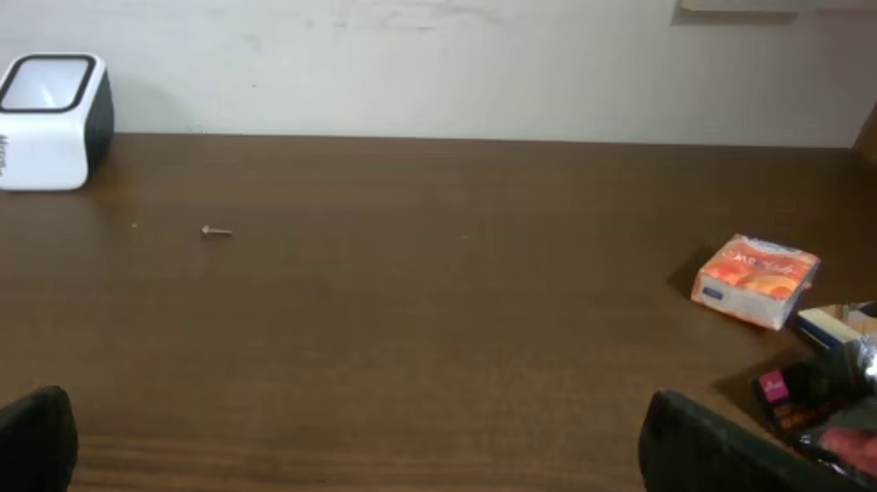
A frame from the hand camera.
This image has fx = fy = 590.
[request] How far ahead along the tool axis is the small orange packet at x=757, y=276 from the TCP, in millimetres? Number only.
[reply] 251
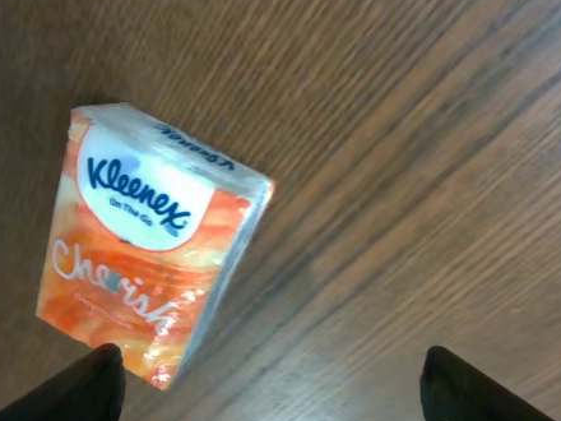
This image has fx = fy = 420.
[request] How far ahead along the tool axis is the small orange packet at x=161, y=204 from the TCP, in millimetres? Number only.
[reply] 25
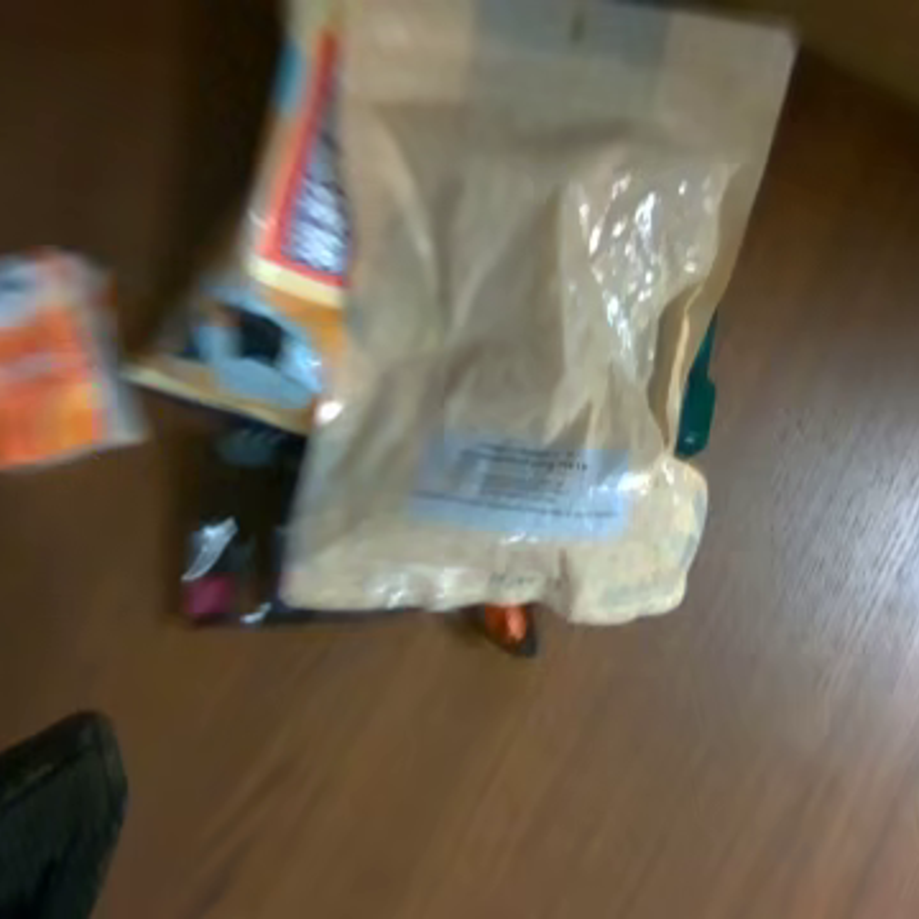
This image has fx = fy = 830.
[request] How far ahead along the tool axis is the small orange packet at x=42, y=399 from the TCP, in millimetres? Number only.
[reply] 256
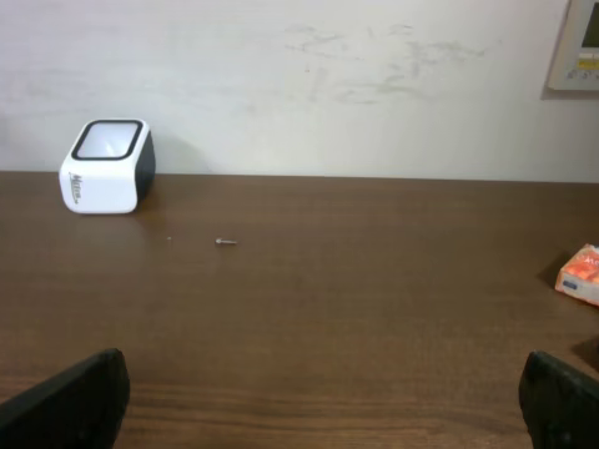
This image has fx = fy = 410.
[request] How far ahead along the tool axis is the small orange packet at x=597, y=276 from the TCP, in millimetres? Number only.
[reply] 248
